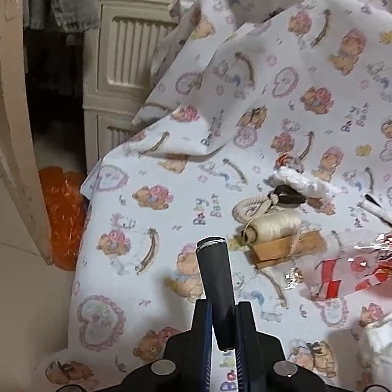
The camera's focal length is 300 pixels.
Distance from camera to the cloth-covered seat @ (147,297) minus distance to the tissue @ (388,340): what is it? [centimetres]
5.5
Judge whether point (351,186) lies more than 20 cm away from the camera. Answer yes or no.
Yes.
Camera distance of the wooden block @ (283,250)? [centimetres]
21.7
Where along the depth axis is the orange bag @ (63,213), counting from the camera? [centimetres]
61.2
